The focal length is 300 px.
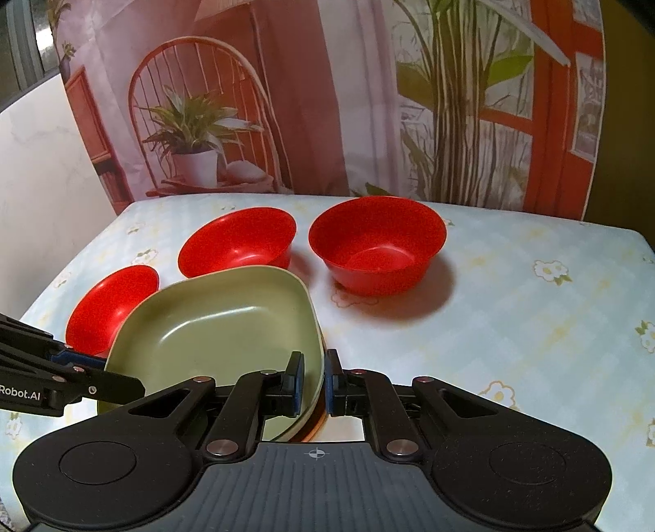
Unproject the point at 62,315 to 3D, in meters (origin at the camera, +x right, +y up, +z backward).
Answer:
(-0.369, -0.045, -0.336)

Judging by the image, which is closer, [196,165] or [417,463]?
[417,463]

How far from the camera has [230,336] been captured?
0.202 meters

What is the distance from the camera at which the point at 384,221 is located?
300mm

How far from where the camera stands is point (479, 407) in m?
0.069

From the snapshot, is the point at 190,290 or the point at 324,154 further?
the point at 324,154

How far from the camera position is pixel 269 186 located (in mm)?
569

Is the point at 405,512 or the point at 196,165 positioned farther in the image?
the point at 196,165

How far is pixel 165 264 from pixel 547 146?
1.775ft

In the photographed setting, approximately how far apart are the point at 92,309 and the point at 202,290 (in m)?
0.170

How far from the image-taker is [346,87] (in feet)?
1.237

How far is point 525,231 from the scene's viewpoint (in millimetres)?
301

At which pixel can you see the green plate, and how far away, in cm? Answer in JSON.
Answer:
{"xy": [229, 323], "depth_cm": 20.8}

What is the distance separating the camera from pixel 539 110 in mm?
267

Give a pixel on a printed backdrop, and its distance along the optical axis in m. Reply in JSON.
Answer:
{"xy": [368, 102], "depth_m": 0.383}

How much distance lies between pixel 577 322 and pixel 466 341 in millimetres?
117

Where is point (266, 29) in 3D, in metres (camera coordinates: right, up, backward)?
(-0.072, 0.387, -0.340)

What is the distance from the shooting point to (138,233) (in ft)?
1.525

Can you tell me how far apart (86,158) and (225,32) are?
839mm

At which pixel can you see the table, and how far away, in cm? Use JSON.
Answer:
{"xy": [532, 327], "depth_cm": 20.9}
